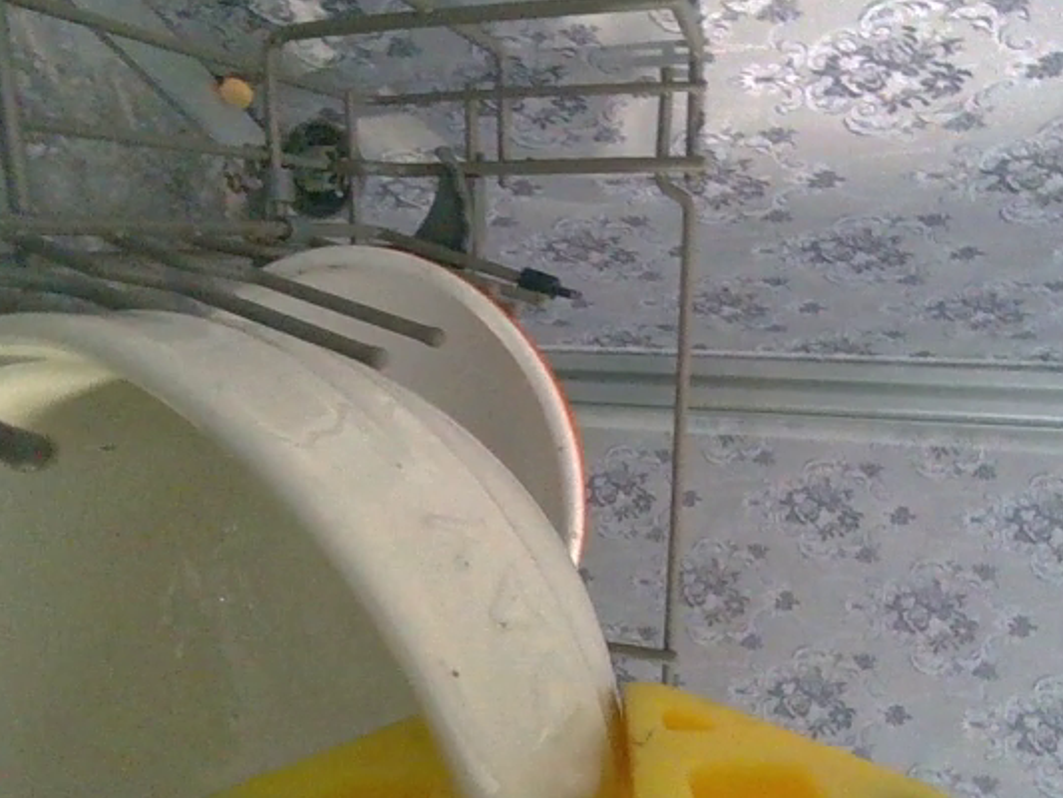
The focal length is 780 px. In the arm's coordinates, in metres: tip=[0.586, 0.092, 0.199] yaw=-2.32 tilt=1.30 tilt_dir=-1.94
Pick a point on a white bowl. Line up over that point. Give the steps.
White bowl: at (214, 607)
Going straight down, the gripper lands at: (49, 661)
Error right in the image ≈ 0.014 m
Error up in the image ≈ 0.006 m
Image right, in the arm's axes = (cos(yaw), sin(yaw)) = (cos(-2.32), sin(-2.32)) = (-0.681, -0.732)
Image up, in the arm's axes = (-sin(yaw), cos(yaw)) = (0.732, -0.681)
Move = error right × image right + error up × image up = 0.014 × (-0.681, -0.732) + 0.006 × (0.732, -0.681) = (-0.005, -0.014) m
New position = tip + move = (0.586, 0.092) + (-0.005, -0.014) = (0.581, 0.078) m
Distance to move = √((-0.005)² + (-0.014)²) = 0.015 m
Lined up already (within 0.02 m)? 0.015 < 0.02, so yes
